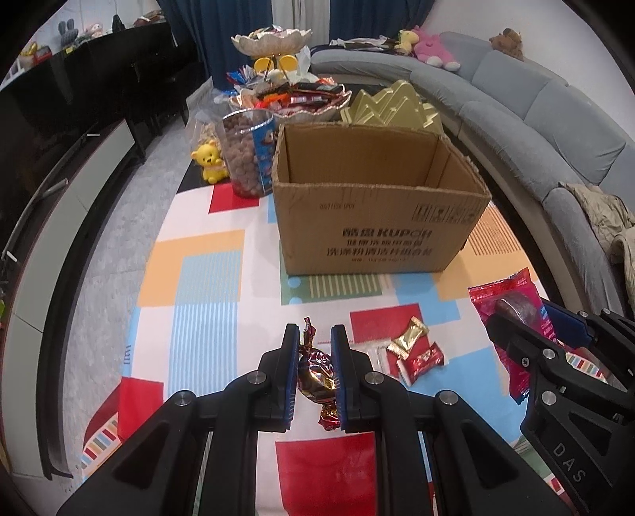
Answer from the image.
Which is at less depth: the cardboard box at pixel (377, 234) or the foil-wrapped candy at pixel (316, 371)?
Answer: Should be the foil-wrapped candy.
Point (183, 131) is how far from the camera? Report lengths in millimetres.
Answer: It's 1483 millimetres away.
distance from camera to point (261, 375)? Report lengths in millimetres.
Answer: It's 78 millimetres away.
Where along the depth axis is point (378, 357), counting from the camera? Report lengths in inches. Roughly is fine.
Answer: Somewhere near 10 inches.
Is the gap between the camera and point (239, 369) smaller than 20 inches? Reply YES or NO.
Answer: YES.
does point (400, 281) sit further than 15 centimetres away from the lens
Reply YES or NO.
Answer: YES.
